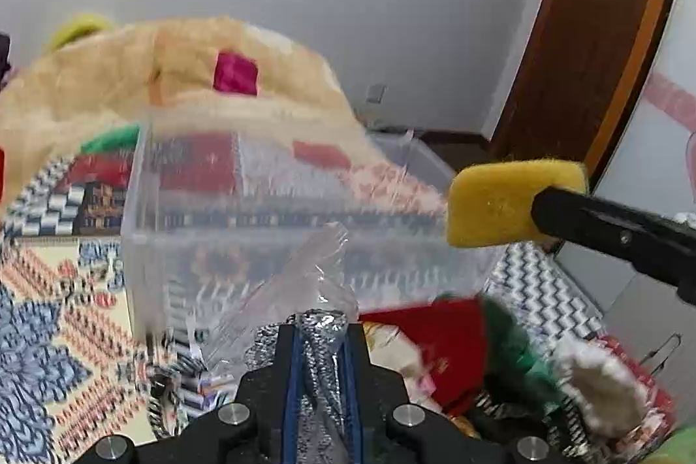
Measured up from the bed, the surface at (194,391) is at 0.0cm.
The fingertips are 9.0cm off the bed.
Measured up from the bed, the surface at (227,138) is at 5.4cm.
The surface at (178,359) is 0.0cm above the bed.
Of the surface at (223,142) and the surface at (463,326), the surface at (223,142) is lower.
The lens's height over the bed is 19.1cm.
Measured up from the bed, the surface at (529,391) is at 5.7cm.
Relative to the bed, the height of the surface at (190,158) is 3.4cm.
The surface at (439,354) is 6.1cm above the bed.
